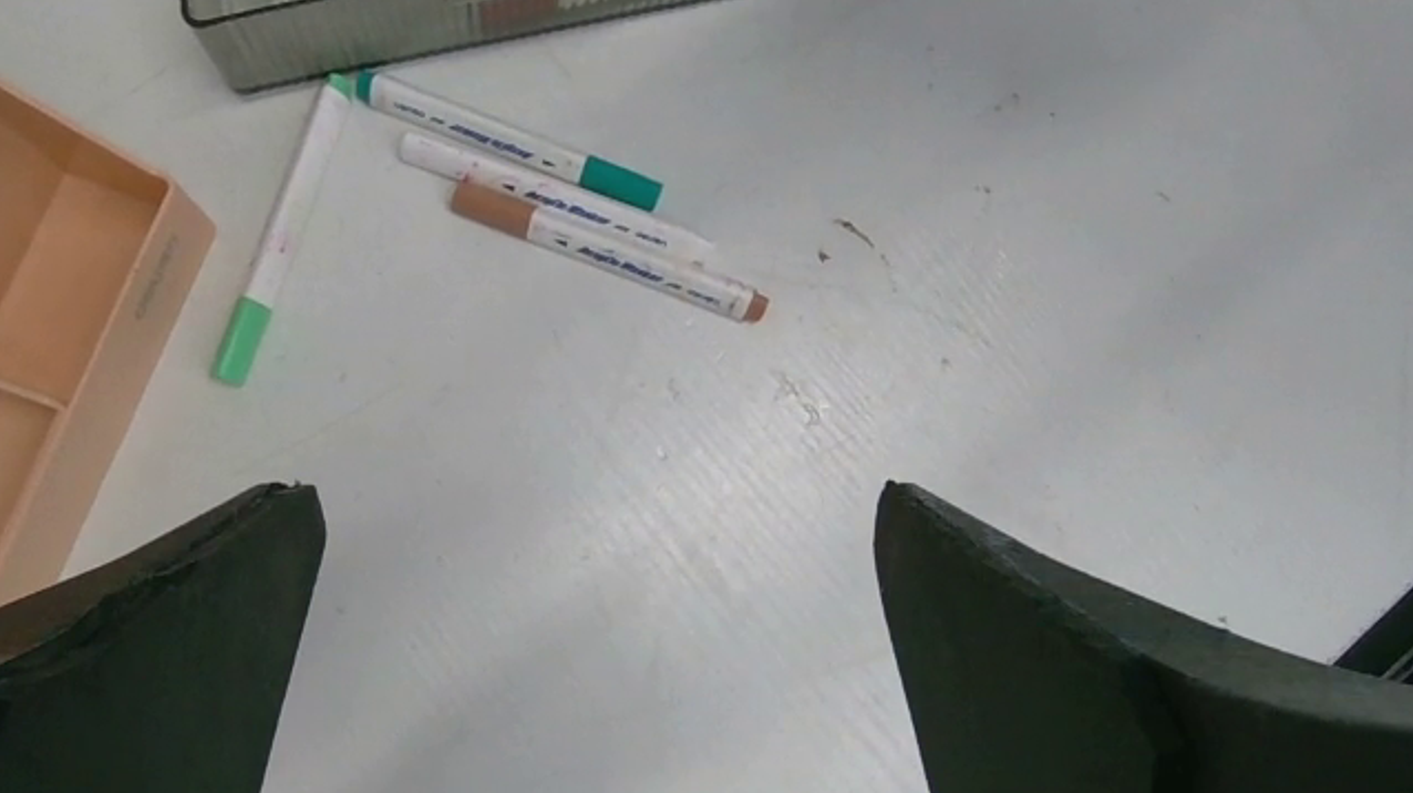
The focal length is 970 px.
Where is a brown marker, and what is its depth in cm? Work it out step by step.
Pixel: (683, 280)
Opposite edges: (454, 192), (764, 310)
Apparent size = sqrt((764 - 454)^2 + (310 - 192)^2) = 332 px
Physical size: about 12.3 cm
Depth = focal length * physical size / apparent size = 970 * 12.3 / 332 = 35.9 cm
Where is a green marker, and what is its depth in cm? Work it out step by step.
Pixel: (246, 328)
Opposite edges: (226, 381), (345, 78)
Apparent size = sqrt((345 - 226)^2 + (381 - 78)^2) = 326 px
Physical size: about 12.3 cm
Depth = focal length * physical size / apparent size = 970 * 12.3 / 326 = 36.6 cm
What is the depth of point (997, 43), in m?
0.389
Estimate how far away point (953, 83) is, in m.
0.385
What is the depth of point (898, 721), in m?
0.338
